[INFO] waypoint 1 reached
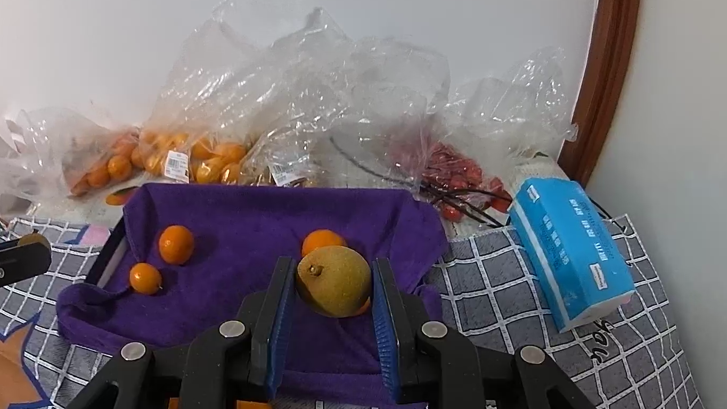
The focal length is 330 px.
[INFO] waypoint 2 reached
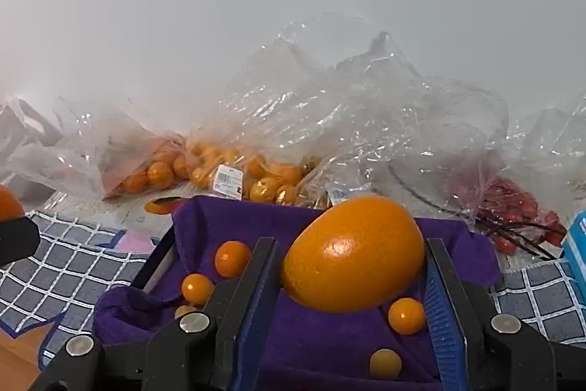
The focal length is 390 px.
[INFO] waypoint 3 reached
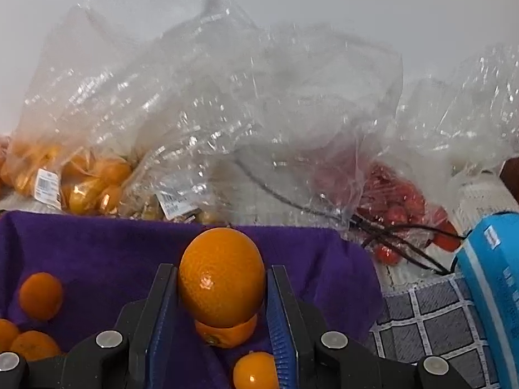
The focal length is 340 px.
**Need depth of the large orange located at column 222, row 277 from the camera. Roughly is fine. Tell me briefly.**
The large orange located at column 222, row 277 sits about 108 mm away.

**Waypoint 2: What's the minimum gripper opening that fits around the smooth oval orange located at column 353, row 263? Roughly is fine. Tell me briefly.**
It measures about 42 mm.

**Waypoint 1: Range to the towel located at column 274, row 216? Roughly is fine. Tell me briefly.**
Roughly 359 mm from the viewpoint.

